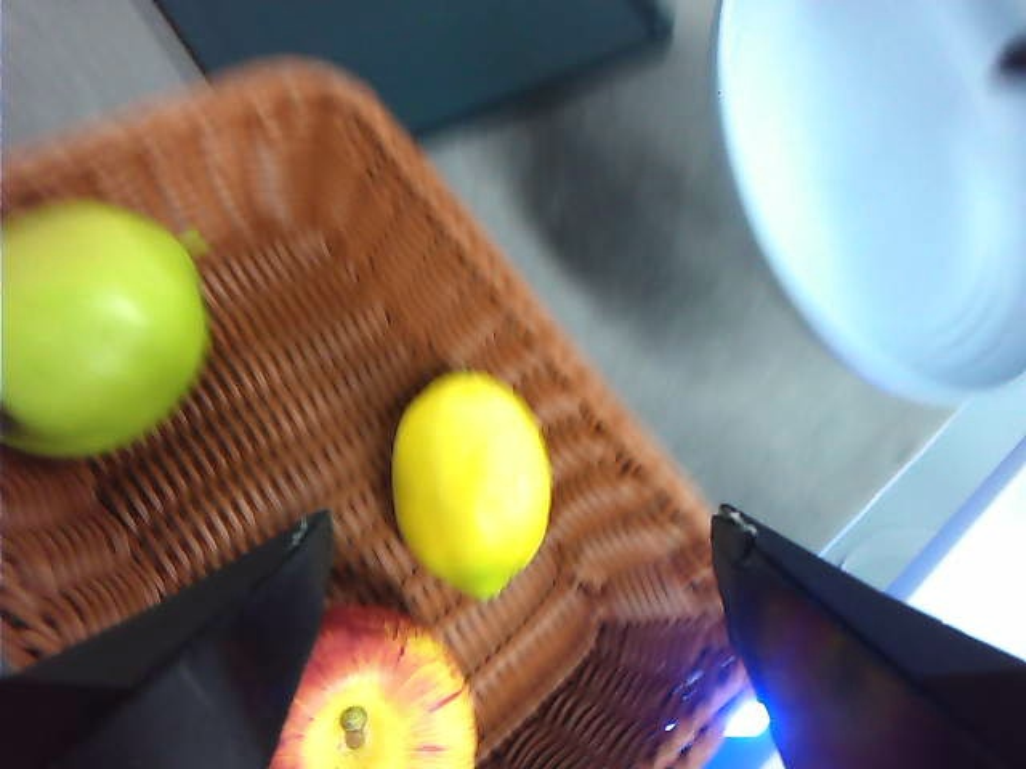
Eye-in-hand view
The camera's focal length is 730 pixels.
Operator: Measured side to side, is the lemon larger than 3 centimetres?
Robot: yes
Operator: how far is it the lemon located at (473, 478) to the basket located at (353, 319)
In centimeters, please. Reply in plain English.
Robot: Going straight from the lemon to the basket covers 10.7 centimetres.
